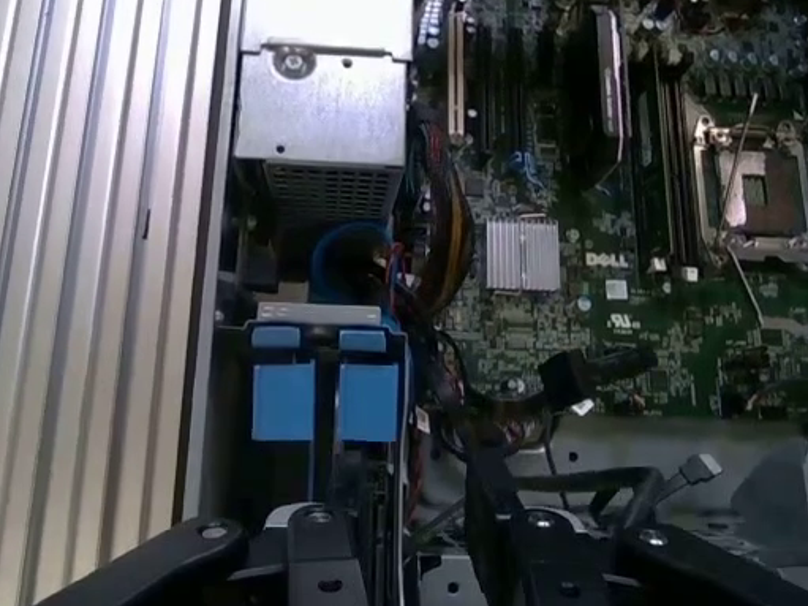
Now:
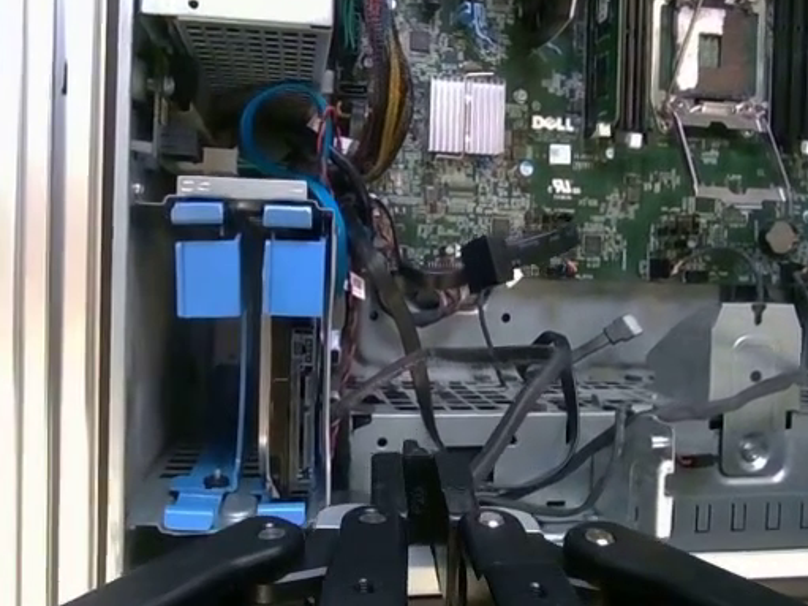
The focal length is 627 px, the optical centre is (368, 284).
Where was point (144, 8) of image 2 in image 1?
[237, 153]
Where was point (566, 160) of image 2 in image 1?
[623, 295]
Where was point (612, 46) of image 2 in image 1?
[659, 187]
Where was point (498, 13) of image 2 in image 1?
[547, 161]
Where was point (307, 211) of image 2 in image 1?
[381, 335]
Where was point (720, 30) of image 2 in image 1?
[762, 172]
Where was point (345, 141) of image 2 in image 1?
[408, 277]
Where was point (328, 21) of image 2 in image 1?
[401, 161]
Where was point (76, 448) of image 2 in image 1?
hidden
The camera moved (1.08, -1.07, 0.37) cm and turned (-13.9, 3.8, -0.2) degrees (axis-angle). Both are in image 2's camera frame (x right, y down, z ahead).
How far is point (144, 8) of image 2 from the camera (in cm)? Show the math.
In image 1: (237, 153)
Lens distortion: small
With the camera's turn undone = (237, 153) rotated by (13.9, -3.8, 0.2) degrees = (180, -22)
Parallax in x = 180 - 144 = 36 px
Pixels from centre = 180 - 368 = -188 px
Depth = (focal length * move right - pixels from centre * move ahead) / parallax = (627 * 1.08 - (-188) * 0.37) / 36 = (677.16 - (-69.56)) / 36 = 746.72 / 36 = 20.7 cm
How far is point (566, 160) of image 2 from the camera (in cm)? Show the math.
In image 1: (623, 295)
Lens distortion: small
With the camera's turn undone = (623, 295) rotated by (13.9, -3.8, 0.2) degrees = (582, 143)
Parallax in y = 143 - 160 = -17 px
Pixels from centre = 143 - 284 = -141 px
Depth = (focal length * move down - pixels from centre * move ahead) / parallax = (627 * (-1.07) - (-141) * 0.37) / (-17) = (-670.89 - (-52.17)) / (-17) = -618.72 / (-17) = 36.4 cm
